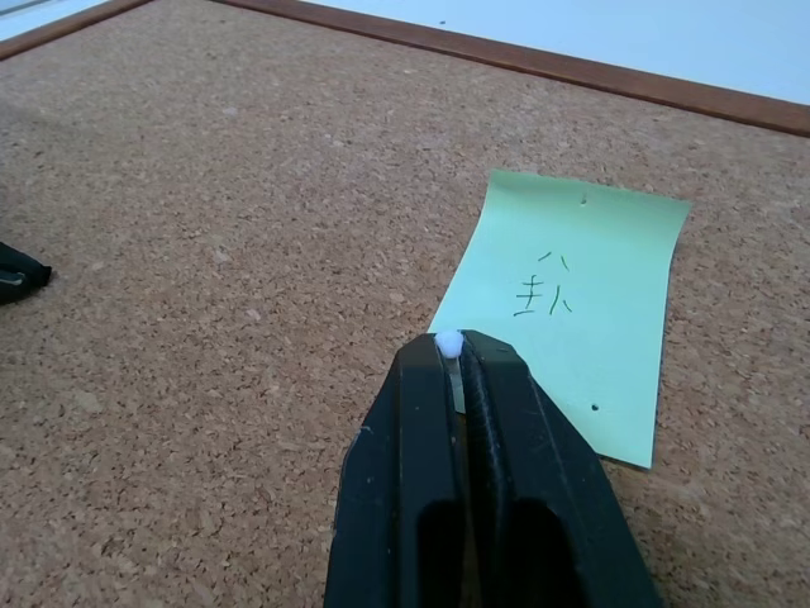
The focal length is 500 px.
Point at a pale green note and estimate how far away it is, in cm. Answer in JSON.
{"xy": [576, 304], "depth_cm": 11.9}
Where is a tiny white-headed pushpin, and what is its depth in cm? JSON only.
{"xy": [447, 341], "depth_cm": 9.9}
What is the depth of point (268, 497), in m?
0.094
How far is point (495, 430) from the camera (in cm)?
6.9
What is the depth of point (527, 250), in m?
0.131
